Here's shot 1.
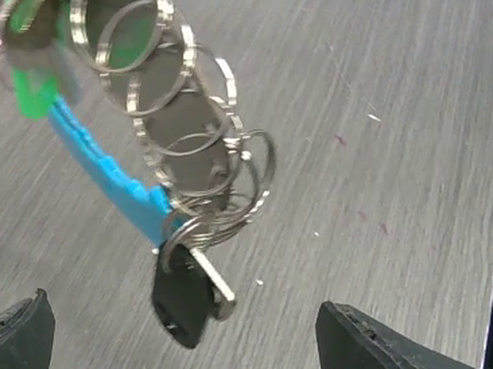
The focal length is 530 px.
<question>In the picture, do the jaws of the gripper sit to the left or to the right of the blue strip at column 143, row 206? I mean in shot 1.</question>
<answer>Right</answer>
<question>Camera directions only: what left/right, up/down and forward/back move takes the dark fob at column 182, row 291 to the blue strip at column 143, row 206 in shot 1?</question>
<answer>Left: 0.015 metres, up: 0.026 metres and forward: 0.042 metres</answer>
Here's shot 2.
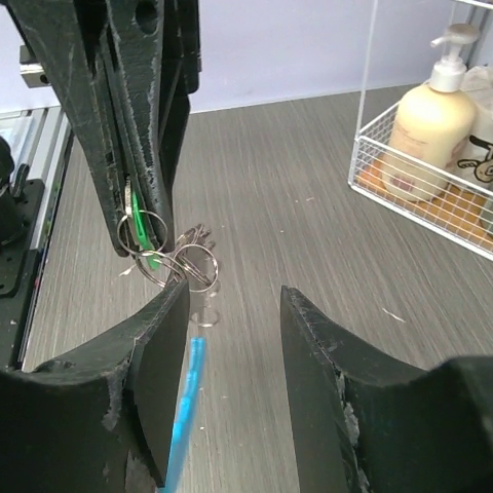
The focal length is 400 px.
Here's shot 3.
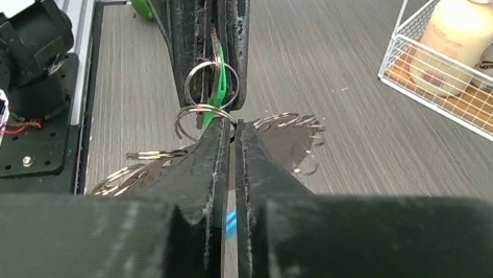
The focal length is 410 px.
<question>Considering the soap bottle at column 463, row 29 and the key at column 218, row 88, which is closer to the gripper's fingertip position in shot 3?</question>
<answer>The key</answer>
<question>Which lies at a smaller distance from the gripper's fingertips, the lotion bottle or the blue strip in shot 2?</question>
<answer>The blue strip</answer>
